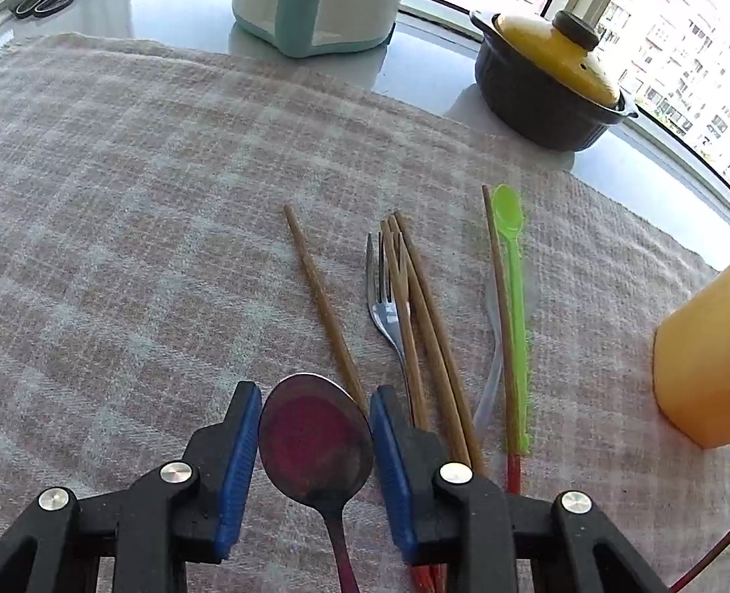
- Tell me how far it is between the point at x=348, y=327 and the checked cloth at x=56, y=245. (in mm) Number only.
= 173
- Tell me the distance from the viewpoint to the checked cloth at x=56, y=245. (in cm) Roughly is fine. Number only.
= 18
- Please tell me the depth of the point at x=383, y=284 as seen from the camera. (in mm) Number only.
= 228
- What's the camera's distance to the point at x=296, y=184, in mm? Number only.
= 248
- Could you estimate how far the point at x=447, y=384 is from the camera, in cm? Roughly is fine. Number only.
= 20
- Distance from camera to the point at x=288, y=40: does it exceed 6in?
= Yes
